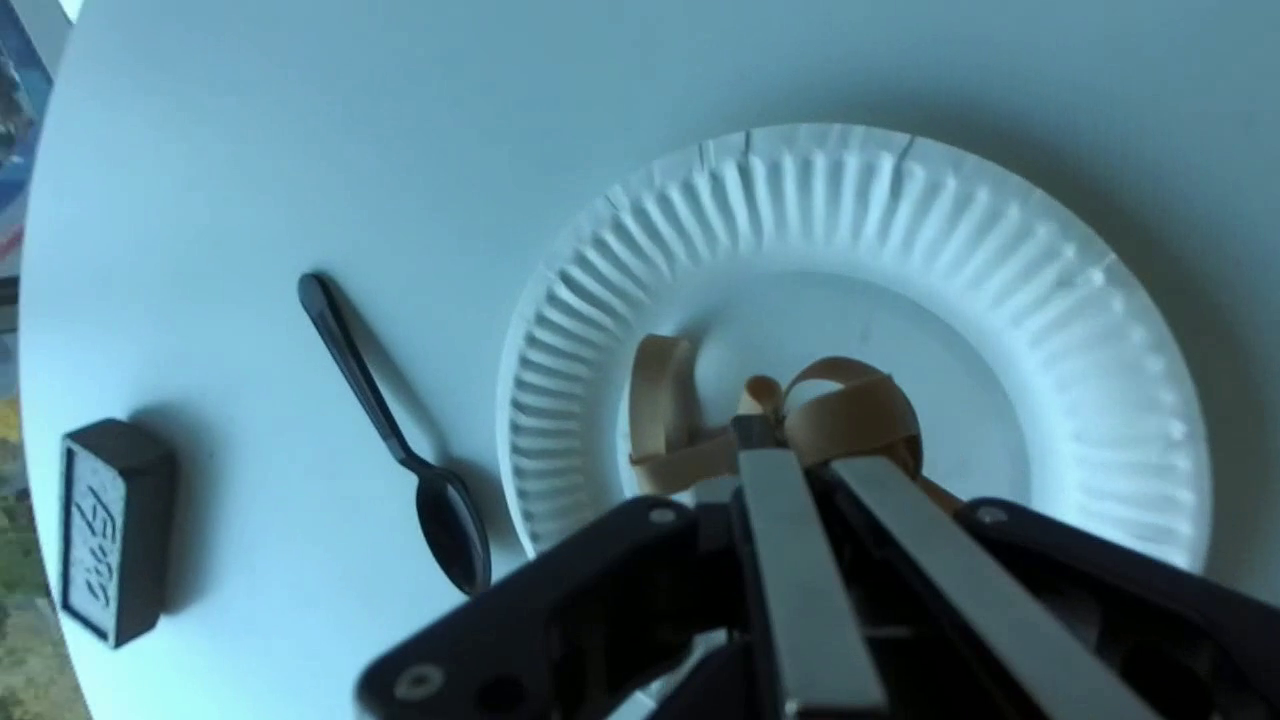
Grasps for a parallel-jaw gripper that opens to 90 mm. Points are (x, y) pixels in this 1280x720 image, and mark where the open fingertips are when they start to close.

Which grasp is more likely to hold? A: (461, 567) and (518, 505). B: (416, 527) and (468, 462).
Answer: B

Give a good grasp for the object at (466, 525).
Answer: [[372, 436], [416, 410]]

